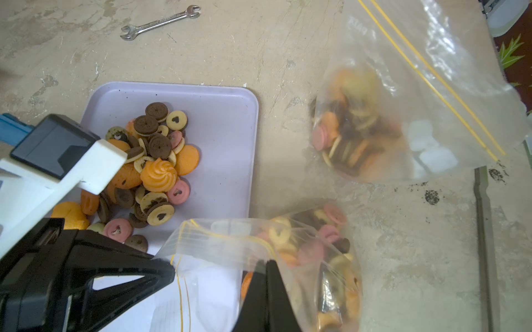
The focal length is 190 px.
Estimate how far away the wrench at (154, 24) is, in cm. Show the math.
Physical size ≈ 15.3 cm
Edge pixels: (120, 35), (199, 11)
Apparent size = √((199 - 120)² + (35 - 11)²) = 83 px
Depth = focal length · physical size / apparent size = 190 · 15.3 / 83 = 35.0 cm
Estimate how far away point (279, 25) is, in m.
0.345
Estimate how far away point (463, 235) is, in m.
0.233
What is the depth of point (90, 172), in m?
0.123
